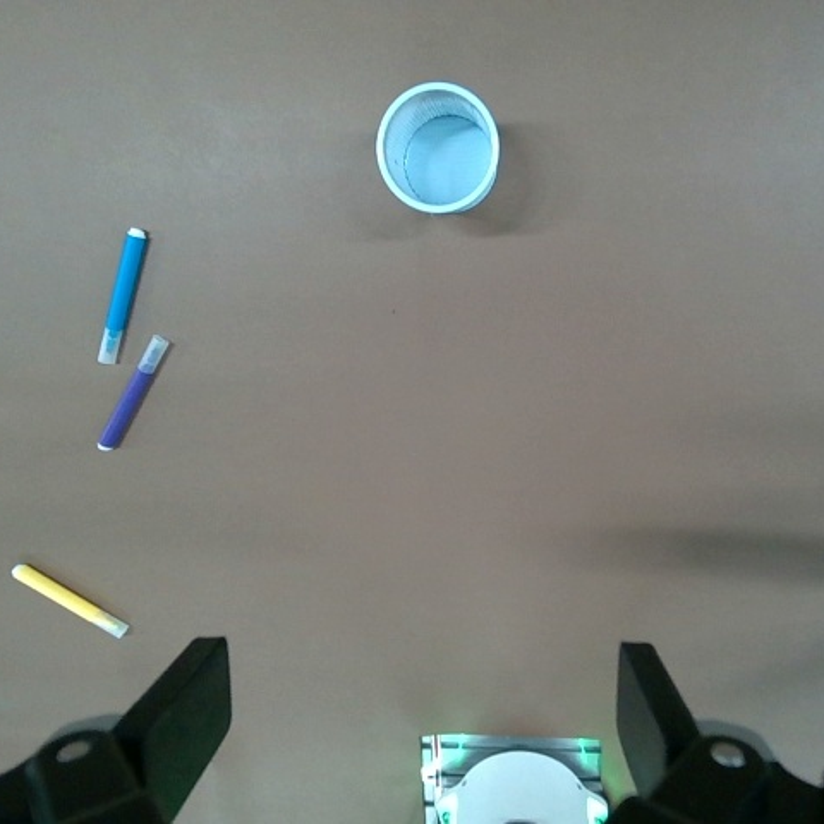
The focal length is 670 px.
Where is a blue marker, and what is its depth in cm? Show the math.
Position in the image: (136, 239)
Endpoints: (107, 362), (138, 229)
Apparent span = √((138 − 107)² + (362 − 229)²) = 137 px
Actual span ≈ 13.4 cm
Depth = focal length × actual span ÷ apparent span = 670 × 13.4 ÷ 137 = 65.5 cm
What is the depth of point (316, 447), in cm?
65.3
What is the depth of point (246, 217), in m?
0.602
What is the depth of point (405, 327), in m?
0.618
